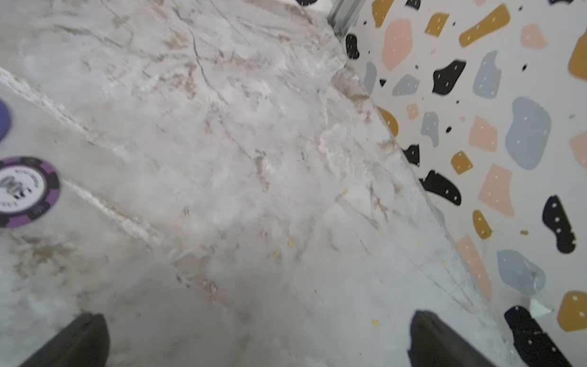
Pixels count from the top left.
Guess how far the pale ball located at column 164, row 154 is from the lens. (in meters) The camera can't see the pale ball from here.
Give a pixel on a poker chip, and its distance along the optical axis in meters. column 13, row 191, 0.155 m
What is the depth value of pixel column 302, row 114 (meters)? 0.307 m.
